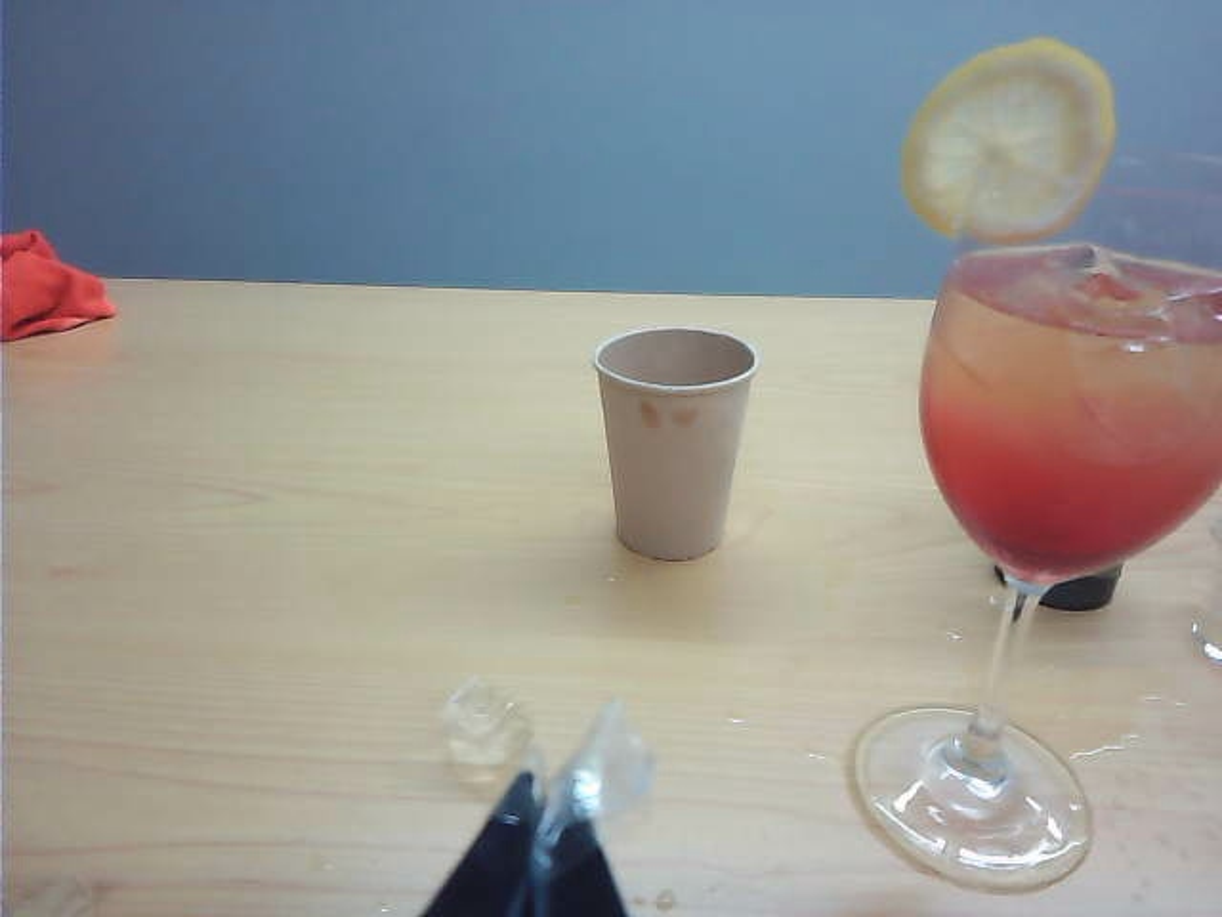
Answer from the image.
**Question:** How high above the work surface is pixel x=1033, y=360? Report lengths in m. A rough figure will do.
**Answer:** 0.16 m

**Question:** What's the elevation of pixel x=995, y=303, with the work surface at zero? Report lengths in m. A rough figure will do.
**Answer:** 0.17 m

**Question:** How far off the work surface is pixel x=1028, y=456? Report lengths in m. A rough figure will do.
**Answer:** 0.14 m

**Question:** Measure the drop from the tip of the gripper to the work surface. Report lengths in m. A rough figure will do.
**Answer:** 0.16 m

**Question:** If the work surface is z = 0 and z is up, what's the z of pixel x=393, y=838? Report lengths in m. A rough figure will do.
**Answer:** 0.00 m

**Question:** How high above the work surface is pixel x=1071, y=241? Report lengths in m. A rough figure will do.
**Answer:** 0.18 m

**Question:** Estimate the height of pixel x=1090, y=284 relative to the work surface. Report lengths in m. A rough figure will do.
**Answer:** 0.18 m

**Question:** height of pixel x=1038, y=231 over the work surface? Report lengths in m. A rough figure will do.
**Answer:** 0.18 m

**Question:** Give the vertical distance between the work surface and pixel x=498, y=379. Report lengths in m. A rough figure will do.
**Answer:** 0.00 m

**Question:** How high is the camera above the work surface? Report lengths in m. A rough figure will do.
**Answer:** 0.24 m

